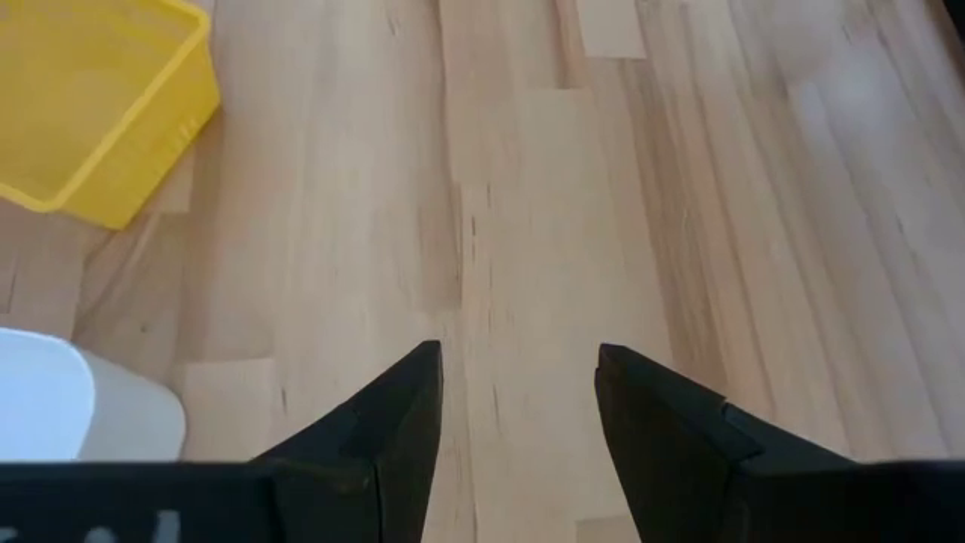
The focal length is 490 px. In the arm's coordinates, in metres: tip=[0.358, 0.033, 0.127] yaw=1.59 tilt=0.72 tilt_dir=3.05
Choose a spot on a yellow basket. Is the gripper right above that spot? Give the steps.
Yellow basket: pixel (109, 88)
Where the gripper would land: (472, 412)
Offset right in the picture ≈ -0.204 m
Offset up in the picture ≈ 0.167 m
Picture right, in the arm's axes = (cos(yaw), sin(yaw)) = (cos(1.59), sin(1.59)) = (-0.019, 1.000)
Picture up, in the arm's axes = (-sin(yaw), cos(yaw)) = (-1.000, -0.019)
Move = offset right * picture right + offset up * picture up = -0.204 * (-0.019, 1.000) + 0.167 * (-1.000, -0.019) = (-0.163, -0.207) m
Target = tip + move = (0.358, 0.033) + (-0.163, -0.207) = (0.195, -0.174) m
Length of the move = sqrt((-0.163)^2 + (-0.207)^2) = 0.263 m
Lined up (within 0.02 m)? 0.263 >= 0.02, so no
